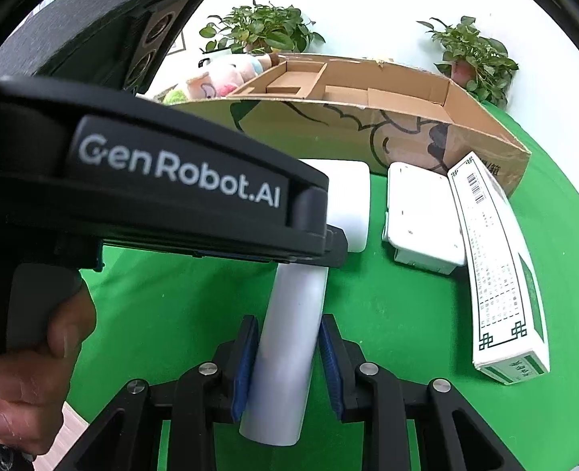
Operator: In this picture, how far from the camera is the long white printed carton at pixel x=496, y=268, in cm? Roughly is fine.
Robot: 11 centimetres
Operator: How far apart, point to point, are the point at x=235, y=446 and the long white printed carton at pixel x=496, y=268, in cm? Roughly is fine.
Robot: 18 centimetres
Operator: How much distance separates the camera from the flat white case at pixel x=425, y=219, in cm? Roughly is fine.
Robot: 17 centimetres
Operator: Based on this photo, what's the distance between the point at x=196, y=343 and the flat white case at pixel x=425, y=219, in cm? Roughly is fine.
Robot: 18 centimetres
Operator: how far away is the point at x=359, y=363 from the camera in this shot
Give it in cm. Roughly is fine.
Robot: 8 centimetres
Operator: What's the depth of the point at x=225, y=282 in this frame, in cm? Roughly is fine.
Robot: 16 centimetres
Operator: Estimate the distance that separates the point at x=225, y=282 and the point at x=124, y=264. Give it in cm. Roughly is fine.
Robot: 10 centimetres
